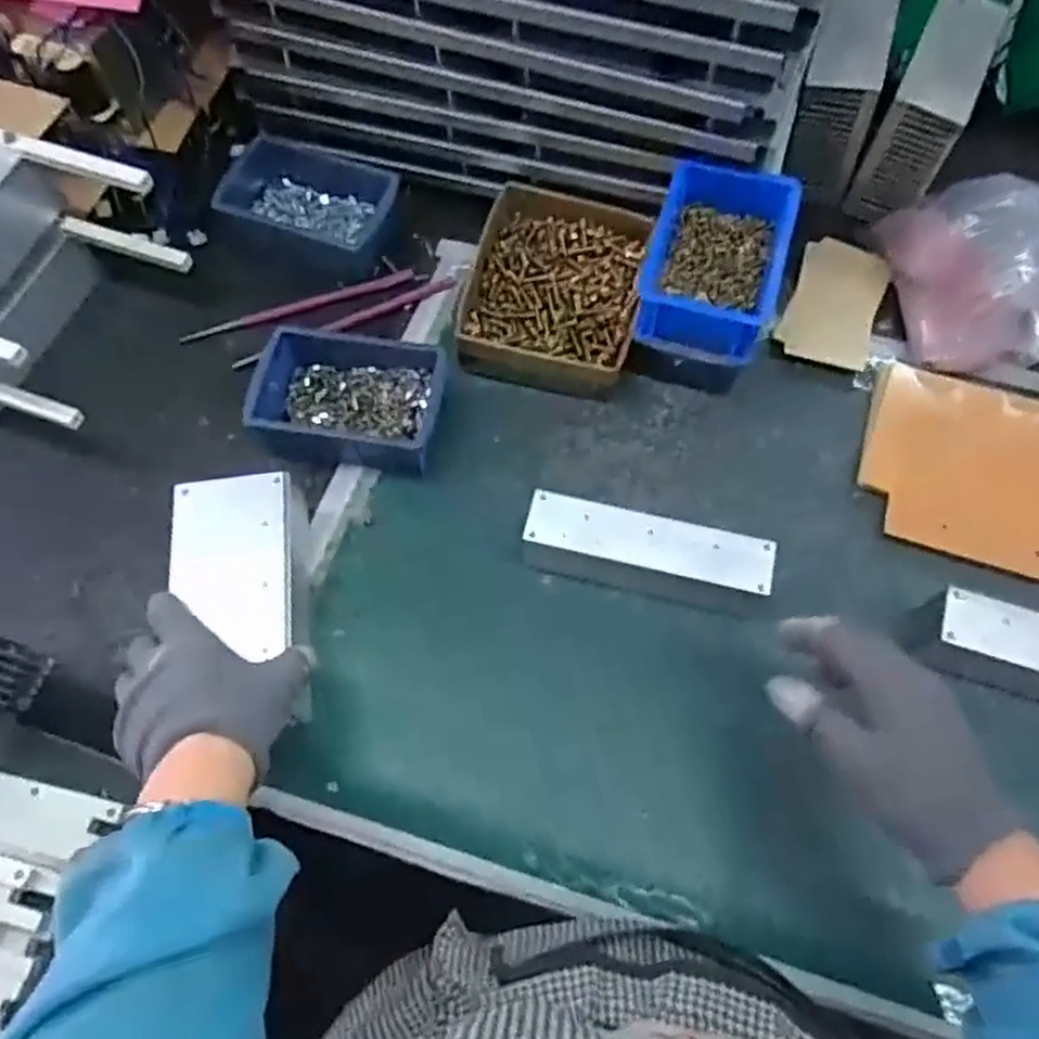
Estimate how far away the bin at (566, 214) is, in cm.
68.6
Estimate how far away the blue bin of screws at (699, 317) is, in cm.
61.4
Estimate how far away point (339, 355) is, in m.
0.60
